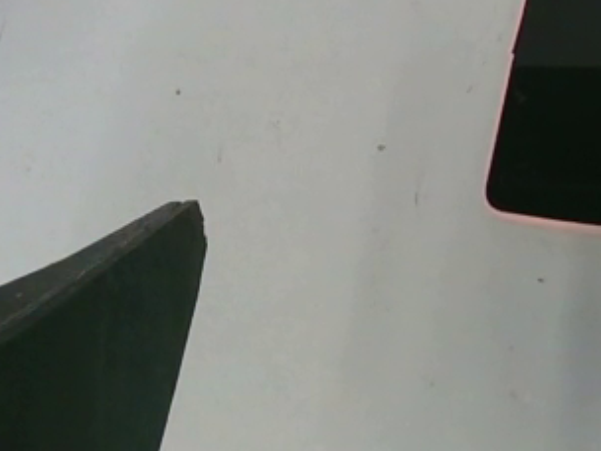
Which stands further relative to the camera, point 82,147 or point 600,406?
point 82,147

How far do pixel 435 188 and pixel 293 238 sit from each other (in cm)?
8.5

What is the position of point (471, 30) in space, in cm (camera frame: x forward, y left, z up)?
(40.1, -9.1, 10.4)

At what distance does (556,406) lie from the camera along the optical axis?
0.338 m

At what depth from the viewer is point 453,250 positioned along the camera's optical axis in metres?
0.379

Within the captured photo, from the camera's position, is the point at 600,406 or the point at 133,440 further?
the point at 600,406

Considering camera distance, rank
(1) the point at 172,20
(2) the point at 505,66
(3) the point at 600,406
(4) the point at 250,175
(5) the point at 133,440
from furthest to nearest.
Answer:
(1) the point at 172,20
(4) the point at 250,175
(2) the point at 505,66
(3) the point at 600,406
(5) the point at 133,440

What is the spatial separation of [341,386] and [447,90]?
161 mm

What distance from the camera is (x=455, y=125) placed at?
1.291ft

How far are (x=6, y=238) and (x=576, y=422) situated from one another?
383 mm

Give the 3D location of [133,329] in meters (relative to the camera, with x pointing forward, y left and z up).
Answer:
(0.125, 0.025, -0.015)

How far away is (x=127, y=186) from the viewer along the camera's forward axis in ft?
1.642

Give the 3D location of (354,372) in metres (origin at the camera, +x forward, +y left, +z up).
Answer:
(0.393, -0.028, -0.072)

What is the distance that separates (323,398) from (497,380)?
0.091 meters

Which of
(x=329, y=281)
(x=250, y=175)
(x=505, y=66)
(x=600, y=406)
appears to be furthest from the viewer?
(x=250, y=175)

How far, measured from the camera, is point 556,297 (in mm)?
347

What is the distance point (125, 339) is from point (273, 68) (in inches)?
14.18

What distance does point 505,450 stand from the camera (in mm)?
346

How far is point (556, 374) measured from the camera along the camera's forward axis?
0.341m

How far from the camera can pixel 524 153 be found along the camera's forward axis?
0.363 meters

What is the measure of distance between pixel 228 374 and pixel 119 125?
185 mm

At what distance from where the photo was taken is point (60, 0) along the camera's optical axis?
58.1 centimetres

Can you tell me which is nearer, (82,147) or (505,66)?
(505,66)
